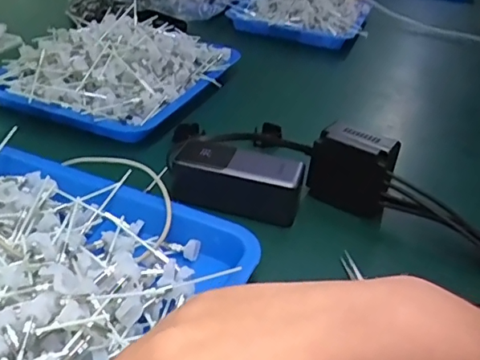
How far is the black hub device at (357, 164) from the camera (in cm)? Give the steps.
Opposite edges: (361, 130), (339, 209)
Actual size ≈ 8.7 cm
Size in pixels = sqrt((361 - 339)^2 + (209 - 130)^2) = 82 px
Focal length ≈ 510 px
Distance from the camera = focal length * actual size / size in pixels = 510 * 8.7 / 82 = 54.1 cm
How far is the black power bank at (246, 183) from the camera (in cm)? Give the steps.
Opposite edges: (171, 166), (300, 197)
Actual size ≈ 13.8 cm
Size in pixels = sqrt((300 - 171)^2 + (197 - 166)^2) = 133 px
Distance from the camera = focal length * actual size / size in pixels = 510 * 13.8 / 133 = 52.9 cm
